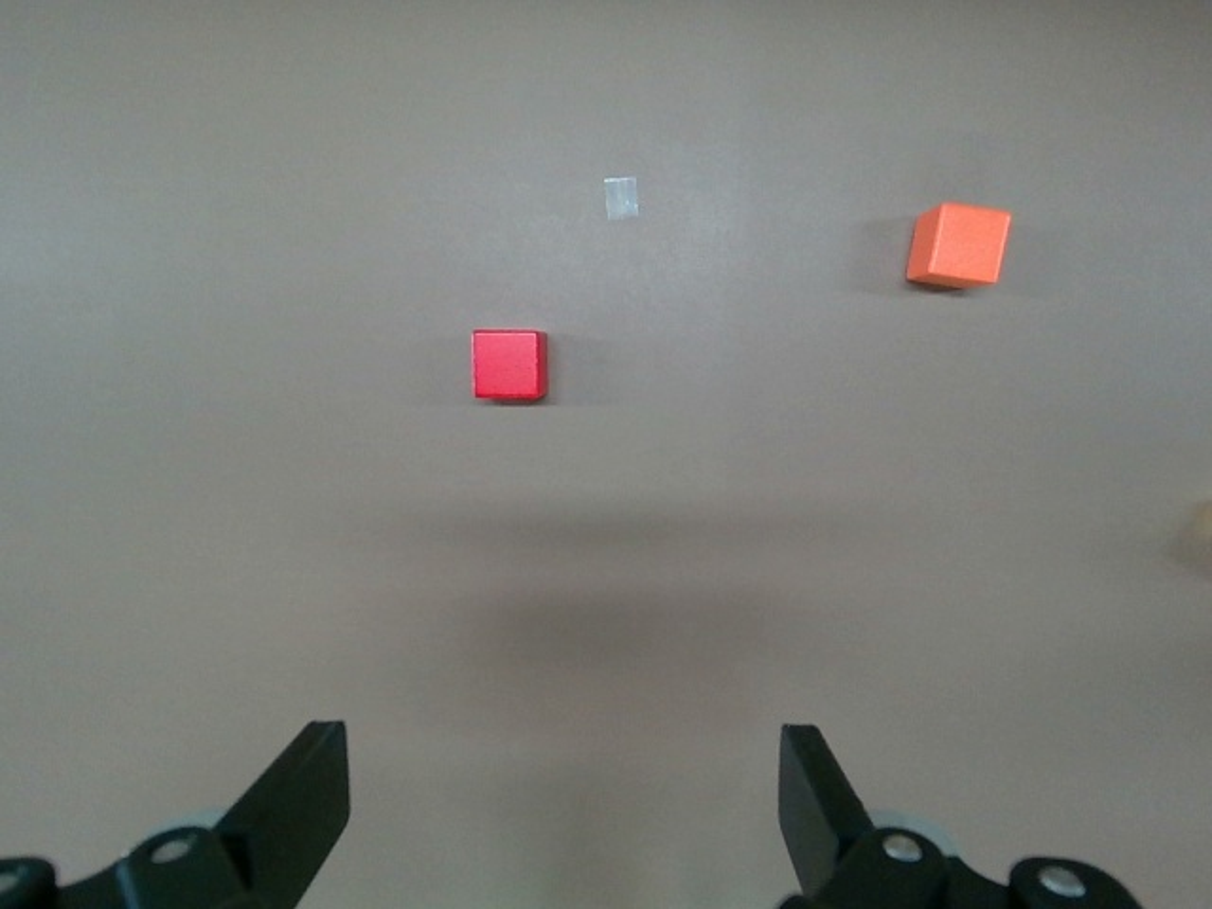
1. what is distance of the red block @ (x=506, y=355) to the camera
(1) 33.5 centimeters
(2) 53.2 centimeters
(3) 21.1 centimeters
2
2. How wide should I open the fingers to get around the orange cube @ (x=957, y=247)?
(1) 6.0 centimeters
(2) 3.8 centimeters
(3) 9.7 centimeters
1
3. Report the depth value at the orange cube @ (x=957, y=247).
(1) 92.5 centimeters
(2) 29.1 centimeters
(3) 165.1 centimeters
(4) 51.9 centimeters
4
4. How wide is the red block @ (x=506, y=355), for grasping purposes?
(1) 5.2 centimeters
(2) 12.8 centimeters
(3) 8.2 centimeters
(4) 3.3 centimeters
1
5. Work out how far the orange cube @ (x=957, y=247) is from the red block @ (x=506, y=355).
(1) 64.3 centimeters
(2) 124.8 centimeters
(3) 33.1 centimeters
3
